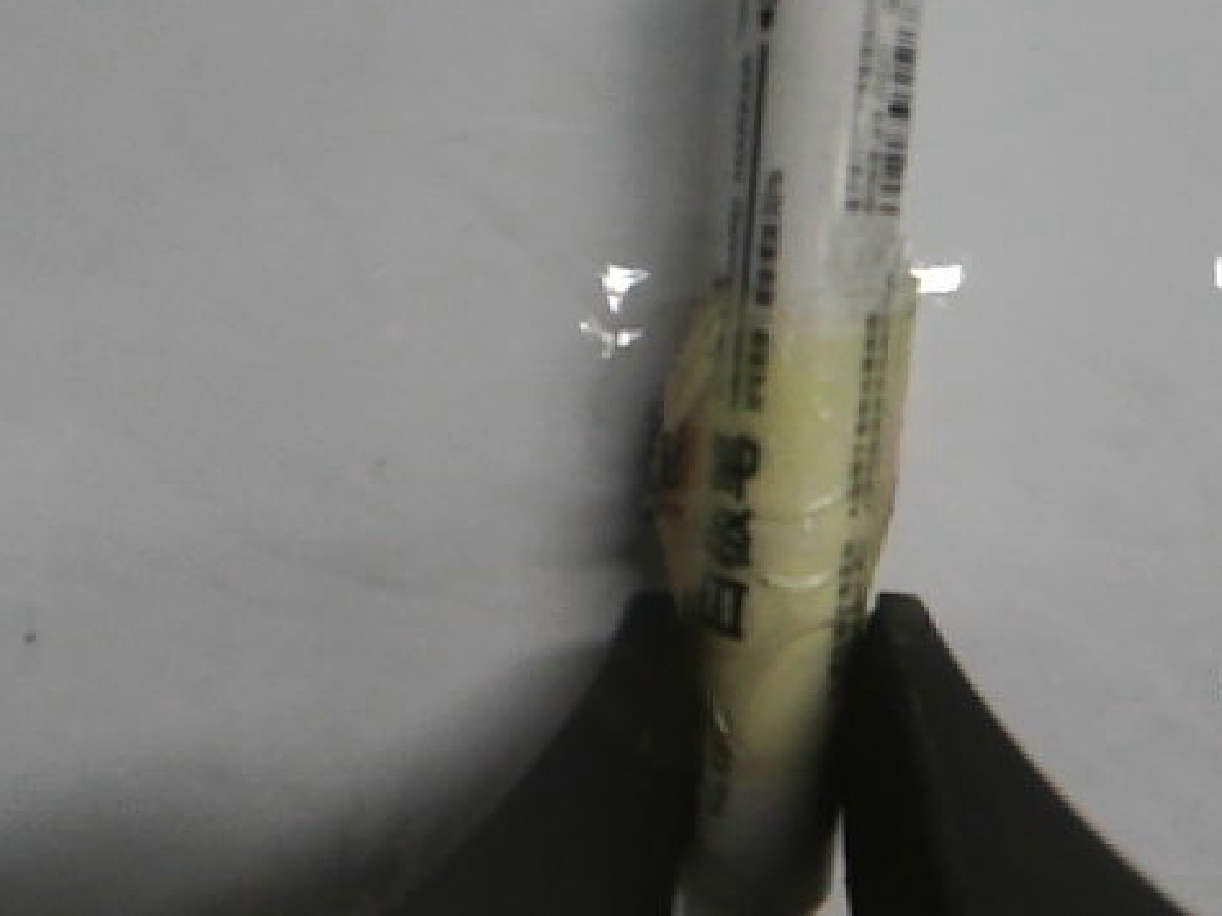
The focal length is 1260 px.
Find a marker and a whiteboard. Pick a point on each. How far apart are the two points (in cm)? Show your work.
Marker: pixel (785, 387), depth ≈ 9.9 cm
Whiteboard: pixel (340, 52), depth ≈ 12.7 cm
Offset in the image plane ≈ 5.4 cm
Depth offset = 12.7 - 9.9 = 2.8 cm
Distance = sqrt(offset in the image plane^2 + depth offset^2) = sqrt(5.4^2 + 2.8^2) = 6.1 cm
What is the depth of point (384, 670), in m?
0.132
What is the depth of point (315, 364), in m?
0.128
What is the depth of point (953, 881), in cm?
7.2
